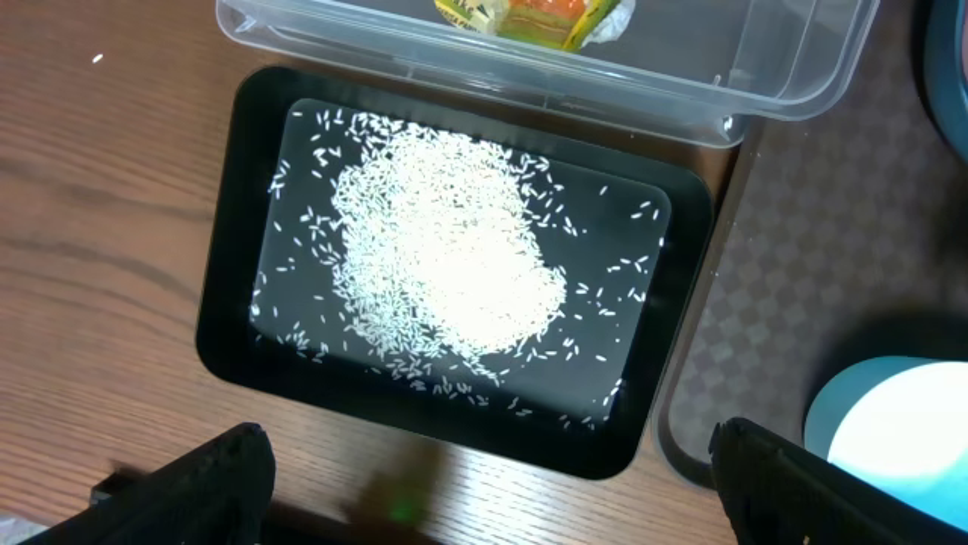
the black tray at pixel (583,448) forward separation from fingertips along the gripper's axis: 165 millimetres
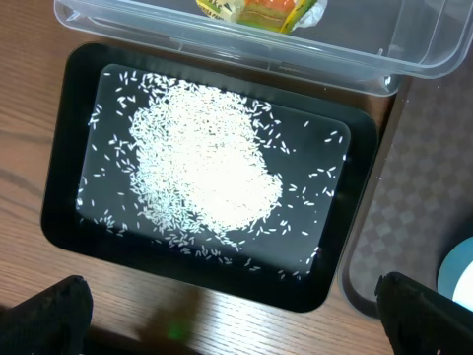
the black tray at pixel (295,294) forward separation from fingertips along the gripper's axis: 160 millimetres
